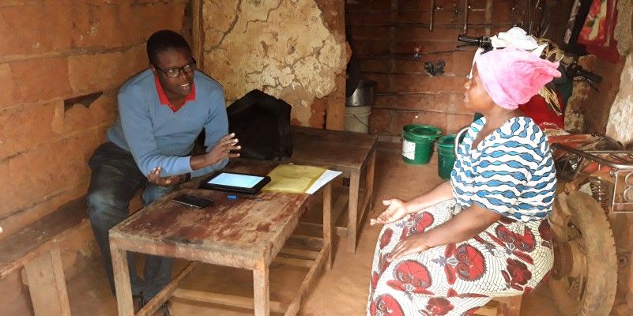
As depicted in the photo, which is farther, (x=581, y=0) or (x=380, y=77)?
(x=380, y=77)

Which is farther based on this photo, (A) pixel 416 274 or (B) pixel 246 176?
(B) pixel 246 176

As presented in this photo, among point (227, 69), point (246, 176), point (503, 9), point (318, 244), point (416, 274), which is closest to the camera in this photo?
point (416, 274)

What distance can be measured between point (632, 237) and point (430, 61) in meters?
3.29

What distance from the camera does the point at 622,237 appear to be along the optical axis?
8.97 ft

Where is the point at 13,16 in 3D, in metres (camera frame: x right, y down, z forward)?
(-1.44, -0.67, 2.34)

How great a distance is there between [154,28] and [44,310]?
1955 millimetres

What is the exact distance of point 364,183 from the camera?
465cm

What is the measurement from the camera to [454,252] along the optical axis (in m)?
1.88

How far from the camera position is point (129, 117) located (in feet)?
8.01

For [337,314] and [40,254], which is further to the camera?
[337,314]

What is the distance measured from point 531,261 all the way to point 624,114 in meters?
1.59

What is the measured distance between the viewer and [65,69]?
2.69 m

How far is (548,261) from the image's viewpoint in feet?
6.32

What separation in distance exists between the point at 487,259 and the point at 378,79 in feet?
13.4

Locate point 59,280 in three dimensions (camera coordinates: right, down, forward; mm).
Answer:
(-1193, 571, 2285)

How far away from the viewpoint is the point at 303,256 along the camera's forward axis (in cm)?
319

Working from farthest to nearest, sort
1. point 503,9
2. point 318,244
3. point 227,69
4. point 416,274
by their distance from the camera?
point 503,9 → point 227,69 → point 318,244 → point 416,274

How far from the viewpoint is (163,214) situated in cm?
207

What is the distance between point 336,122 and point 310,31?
78 cm

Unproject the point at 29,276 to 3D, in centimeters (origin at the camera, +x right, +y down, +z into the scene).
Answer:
(-131, 54, 225)

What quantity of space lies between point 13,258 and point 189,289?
0.89m

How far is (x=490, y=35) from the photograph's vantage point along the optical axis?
5.11 metres
